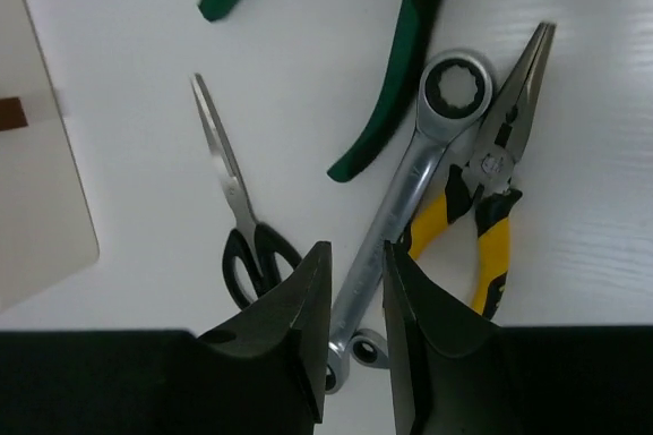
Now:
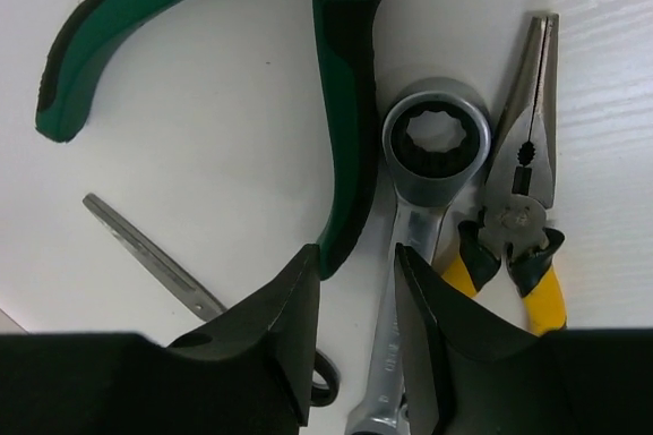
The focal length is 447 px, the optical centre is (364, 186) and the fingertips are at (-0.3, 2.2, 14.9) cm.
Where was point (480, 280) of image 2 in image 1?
[453, 214]
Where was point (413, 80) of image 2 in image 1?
[454, 46]
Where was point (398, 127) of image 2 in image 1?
[434, 73]
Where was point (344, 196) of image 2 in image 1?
[376, 120]
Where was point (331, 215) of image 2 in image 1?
[362, 134]
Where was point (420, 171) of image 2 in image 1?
[438, 110]
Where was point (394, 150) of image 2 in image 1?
[425, 89]
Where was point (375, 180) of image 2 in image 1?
[406, 108]
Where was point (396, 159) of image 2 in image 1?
[425, 97]
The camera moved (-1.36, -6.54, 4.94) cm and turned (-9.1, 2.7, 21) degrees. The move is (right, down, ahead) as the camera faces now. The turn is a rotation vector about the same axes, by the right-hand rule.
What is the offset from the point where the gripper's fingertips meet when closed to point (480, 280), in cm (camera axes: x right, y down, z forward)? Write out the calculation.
Same point in image 1: (453, 214)
Lens distortion: small
Corrected for the turn = (453, 214) rotated by (9.1, -2.7, -21) degrees = (424, 114)
Parallax in y = 114 - 280 = -166 px
Pixels from centre = 114 - 186 = -72 px
Depth = (focal length * move down - pixels from centre * move ahead) / parallax = (447 * (-6.54) - (-72) * 4.94) / (-166) = (-2923.38 - (-355.68)) / (-166) = -2567.7 / (-166) = 15.5 cm
Right of the camera = (x - centre x) * depth / focal length = (480 - 364) * 15.5 / 447 = 4.0 cm
Down from the camera = (y - centre y) * depth / focal length = (280 - 186) * 15.5 / 447 = 3.3 cm
From the fingertips = (right, down, depth) - fingertips = (4.0, 3.3, 15.5) - (-0.3, 2.2, 14.9) = (4.3, 1.1, 0.6) cm
Between the fingers? maybe
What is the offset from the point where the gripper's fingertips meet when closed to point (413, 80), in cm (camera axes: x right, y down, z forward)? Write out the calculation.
Same point in image 1: (454, 46)
Lens distortion: small
Corrected for the turn = (454, 46) rotated by (9.1, -2.7, -21) degrees = (365, -55)
Parallax in y = -55 - 80 = -135 px
Pixels from centre = -55 - 186 = -241 px
Depth = (focal length * move down - pixels from centre * move ahead) / parallax = (447 * (-6.54) - (-241) * 4.94) / (-135) = (-2923.38 - (-1190.54)) / (-135) = -1732.84 / (-135) = 12.8 cm
Right of the camera = (x - centre x) * depth / focal length = (413 - 364) * 12.8 / 447 = 1.4 cm
Down from the camera = (y - centre y) * depth / focal length = (80 - 186) * 12.8 / 447 = -3.0 cm
From the fingertips = (right, down, depth) - fingertips = (1.4, -3.0, 12.8) - (-0.3, 2.2, 14.9) = (1.7, -5.2, -2.1) cm
Between the fingers? no
